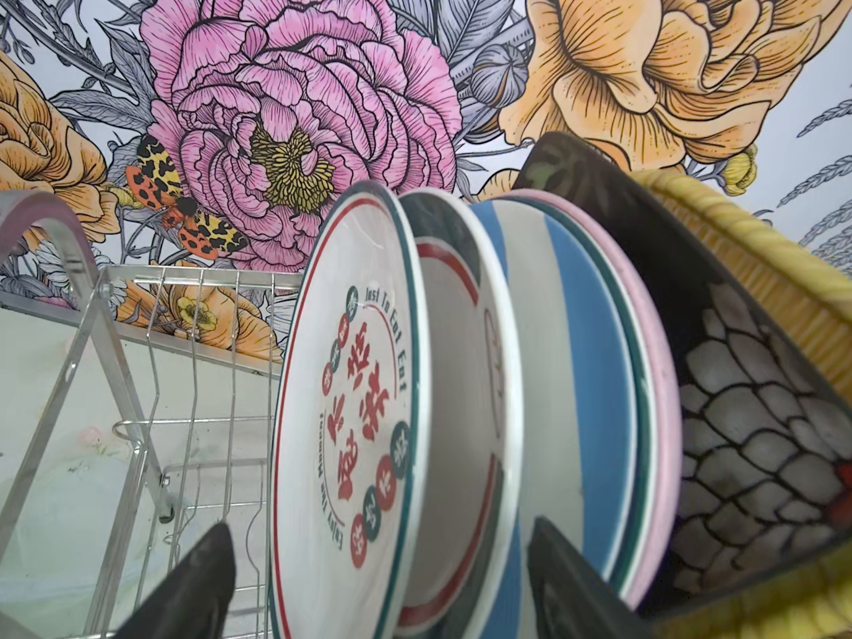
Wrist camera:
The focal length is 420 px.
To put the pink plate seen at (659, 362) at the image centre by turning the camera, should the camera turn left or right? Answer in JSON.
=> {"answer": "right"}
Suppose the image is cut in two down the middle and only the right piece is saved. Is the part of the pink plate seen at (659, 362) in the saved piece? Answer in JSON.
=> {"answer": "yes"}
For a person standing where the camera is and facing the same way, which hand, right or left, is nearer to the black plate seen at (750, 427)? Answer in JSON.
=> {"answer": "right"}
